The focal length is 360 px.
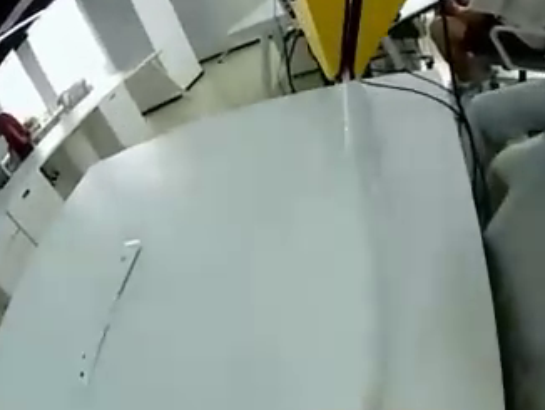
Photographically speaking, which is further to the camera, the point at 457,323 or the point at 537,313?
the point at 457,323

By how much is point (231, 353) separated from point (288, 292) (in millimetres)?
103

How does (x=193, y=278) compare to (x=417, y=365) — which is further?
(x=193, y=278)

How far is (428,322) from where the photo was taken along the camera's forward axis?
31.5 cm

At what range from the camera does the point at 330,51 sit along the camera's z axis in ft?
0.432

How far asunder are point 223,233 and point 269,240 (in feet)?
0.312

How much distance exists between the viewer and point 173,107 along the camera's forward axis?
12.467ft

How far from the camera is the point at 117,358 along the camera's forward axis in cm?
46.8

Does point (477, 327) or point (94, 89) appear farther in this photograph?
point (94, 89)

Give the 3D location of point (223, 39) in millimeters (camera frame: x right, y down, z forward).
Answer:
(-802, -2275, 4537)

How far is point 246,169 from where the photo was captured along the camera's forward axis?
0.669m

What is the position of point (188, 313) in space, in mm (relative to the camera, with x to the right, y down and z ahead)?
(-123, 144, 469)

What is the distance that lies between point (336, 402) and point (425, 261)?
0.185 meters

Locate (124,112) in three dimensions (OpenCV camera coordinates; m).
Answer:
(-1.405, -0.857, 3.013)

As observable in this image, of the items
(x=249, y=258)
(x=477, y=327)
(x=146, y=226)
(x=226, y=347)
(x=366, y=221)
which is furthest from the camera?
(x=146, y=226)

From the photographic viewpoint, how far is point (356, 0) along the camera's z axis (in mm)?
129

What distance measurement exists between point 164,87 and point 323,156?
3.762 meters

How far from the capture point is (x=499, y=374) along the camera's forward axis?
0.796ft

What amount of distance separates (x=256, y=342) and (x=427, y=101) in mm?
524

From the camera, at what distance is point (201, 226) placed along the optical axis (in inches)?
23.66

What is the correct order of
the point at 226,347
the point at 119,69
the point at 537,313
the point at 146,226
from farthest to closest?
1. the point at 119,69
2. the point at 146,226
3. the point at 226,347
4. the point at 537,313

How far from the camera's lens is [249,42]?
454.4 cm

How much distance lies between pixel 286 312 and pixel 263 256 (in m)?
0.102
